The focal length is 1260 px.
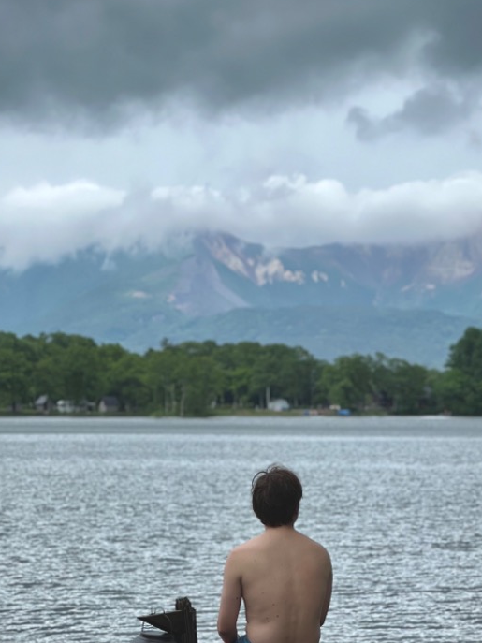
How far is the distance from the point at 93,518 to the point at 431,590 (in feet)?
63.3

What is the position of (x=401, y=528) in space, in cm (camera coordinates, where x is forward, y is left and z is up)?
(4105, -523, -677)

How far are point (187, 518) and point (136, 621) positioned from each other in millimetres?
21982

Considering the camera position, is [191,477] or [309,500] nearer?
[309,500]

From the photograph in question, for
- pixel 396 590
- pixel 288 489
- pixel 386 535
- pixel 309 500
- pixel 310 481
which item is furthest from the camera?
pixel 310 481

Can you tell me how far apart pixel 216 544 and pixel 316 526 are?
6.98m

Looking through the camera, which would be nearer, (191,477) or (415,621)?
(415,621)

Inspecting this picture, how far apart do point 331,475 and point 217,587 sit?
152ft

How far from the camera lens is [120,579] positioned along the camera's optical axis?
27.5 metres

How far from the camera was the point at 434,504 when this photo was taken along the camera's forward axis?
2049 inches

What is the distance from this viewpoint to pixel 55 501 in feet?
169

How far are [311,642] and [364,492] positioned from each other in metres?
48.7

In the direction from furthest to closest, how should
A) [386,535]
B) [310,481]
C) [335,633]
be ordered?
[310,481] > [386,535] > [335,633]

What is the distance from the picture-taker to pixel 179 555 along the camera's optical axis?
106 feet

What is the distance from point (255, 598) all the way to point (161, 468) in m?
68.8

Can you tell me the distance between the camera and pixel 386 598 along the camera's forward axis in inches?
976

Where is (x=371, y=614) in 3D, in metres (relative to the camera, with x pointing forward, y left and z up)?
(22.79, -2.36, -5.32)

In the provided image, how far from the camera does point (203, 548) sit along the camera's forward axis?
34.1 metres

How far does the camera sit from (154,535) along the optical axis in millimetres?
37424

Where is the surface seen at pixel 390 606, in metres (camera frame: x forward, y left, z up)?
(23.79, -2.84, -5.40)

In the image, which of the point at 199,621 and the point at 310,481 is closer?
the point at 199,621

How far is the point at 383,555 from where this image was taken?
3288 centimetres

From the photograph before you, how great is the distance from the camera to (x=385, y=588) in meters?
26.4
